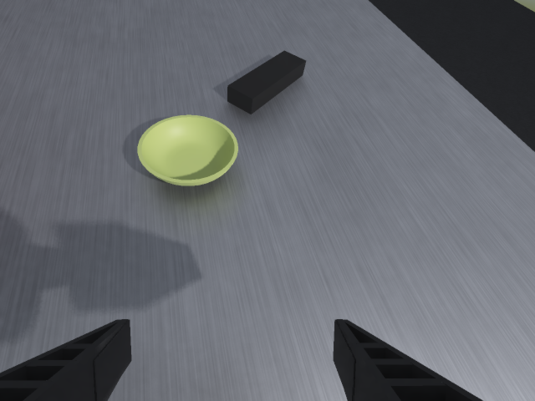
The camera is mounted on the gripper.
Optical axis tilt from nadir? ~37 deg
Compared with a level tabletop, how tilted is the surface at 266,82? ~1 deg
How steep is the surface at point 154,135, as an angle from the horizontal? ~62 deg
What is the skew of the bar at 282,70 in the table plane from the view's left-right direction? ~55 deg
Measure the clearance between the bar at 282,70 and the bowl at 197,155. ~0.053 m
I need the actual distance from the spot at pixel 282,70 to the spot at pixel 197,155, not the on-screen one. ~0.155 m
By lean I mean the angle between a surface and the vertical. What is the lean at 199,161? ~90 deg
